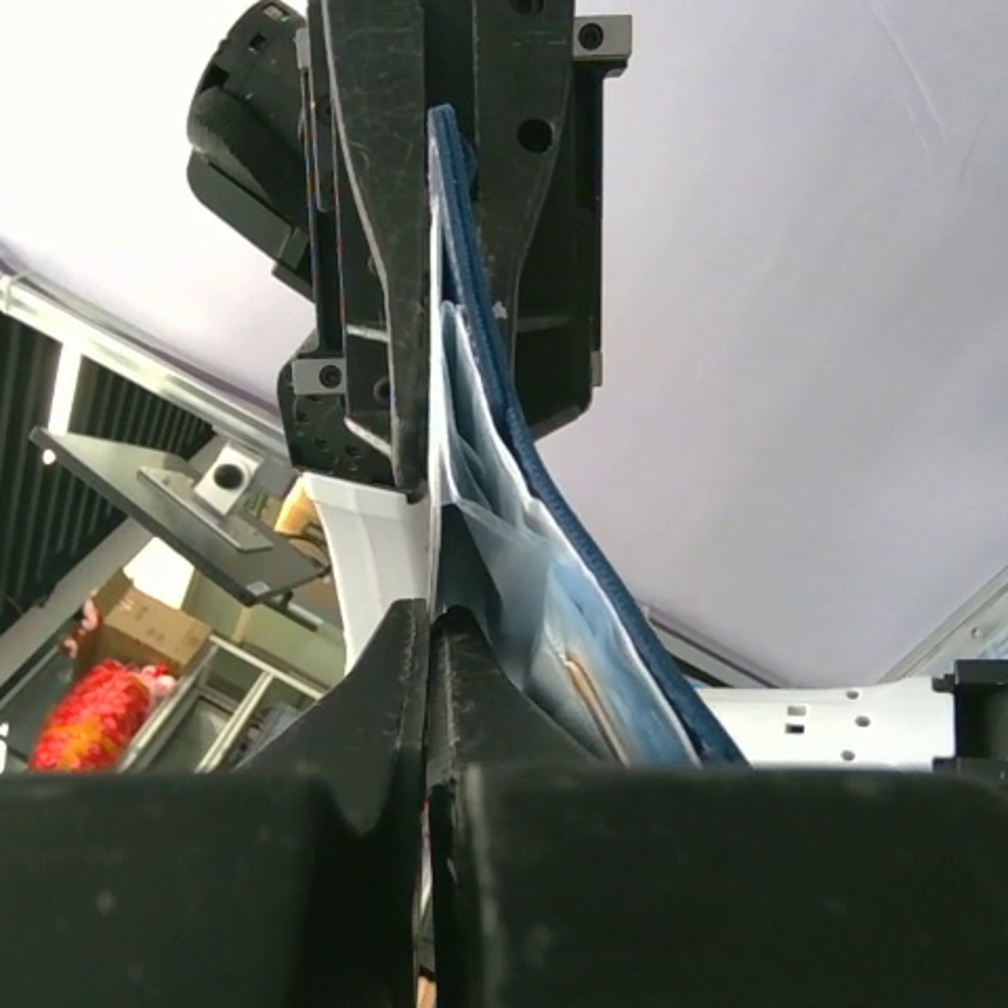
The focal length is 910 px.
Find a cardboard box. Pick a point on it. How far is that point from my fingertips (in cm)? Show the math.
Where the fingertips would meet: pixel (426, 625), depth ≈ 14.9 cm
Cardboard box: pixel (150, 635), depth ≈ 425.0 cm
Forward = object depth − fingertip depth = 425.0 − 14.9 = 410.1 cm
Right of the fingertips ≈ -137.6 cm
Down from the fingertips ≈ 54.4 cm
Total distance = √(forward² + right² + down²) = √(410.1² + (-137.6)² + 54.4²) = 436.0 cm
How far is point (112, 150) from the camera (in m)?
0.689
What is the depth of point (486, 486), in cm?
12.9
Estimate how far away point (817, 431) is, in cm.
66.5
